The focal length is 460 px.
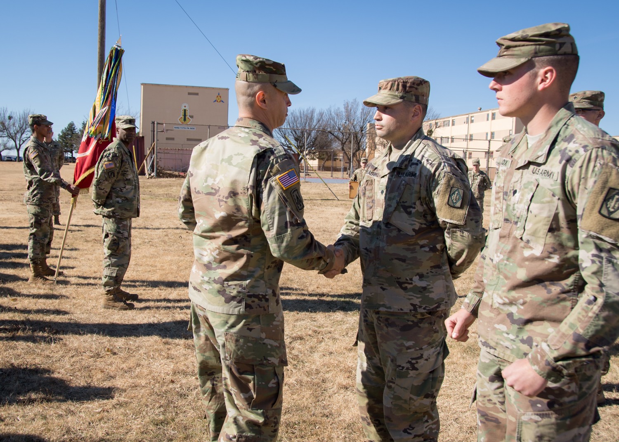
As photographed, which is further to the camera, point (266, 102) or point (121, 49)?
point (121, 49)

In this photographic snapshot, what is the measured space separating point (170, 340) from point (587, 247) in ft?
15.0

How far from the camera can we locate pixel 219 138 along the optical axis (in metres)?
2.70

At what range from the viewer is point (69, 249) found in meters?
9.73

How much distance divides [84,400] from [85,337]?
1.49 meters

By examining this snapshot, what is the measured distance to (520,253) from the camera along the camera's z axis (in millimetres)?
1980

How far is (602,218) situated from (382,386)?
173 cm

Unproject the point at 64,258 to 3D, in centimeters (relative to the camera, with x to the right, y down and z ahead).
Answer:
(-479, 74, 895)

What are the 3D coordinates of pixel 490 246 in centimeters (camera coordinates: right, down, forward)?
(90, 13, 227)

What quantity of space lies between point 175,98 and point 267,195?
36.9 meters

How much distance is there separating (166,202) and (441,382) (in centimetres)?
1714

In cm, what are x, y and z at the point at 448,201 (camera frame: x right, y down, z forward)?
(79, -11, 259)

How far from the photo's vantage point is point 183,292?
7.12m

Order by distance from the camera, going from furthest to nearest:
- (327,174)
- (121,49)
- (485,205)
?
(327,174) → (485,205) → (121,49)

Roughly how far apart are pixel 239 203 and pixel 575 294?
5.40 ft

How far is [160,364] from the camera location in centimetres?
459

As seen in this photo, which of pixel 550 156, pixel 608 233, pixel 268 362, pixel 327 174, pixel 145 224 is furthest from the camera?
pixel 327 174

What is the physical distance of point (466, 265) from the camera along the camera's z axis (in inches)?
108

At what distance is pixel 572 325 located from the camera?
1.63 metres

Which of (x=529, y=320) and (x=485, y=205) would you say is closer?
(x=529, y=320)

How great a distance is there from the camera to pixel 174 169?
3397 centimetres

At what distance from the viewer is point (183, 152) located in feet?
110

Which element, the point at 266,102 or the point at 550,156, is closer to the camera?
the point at 550,156
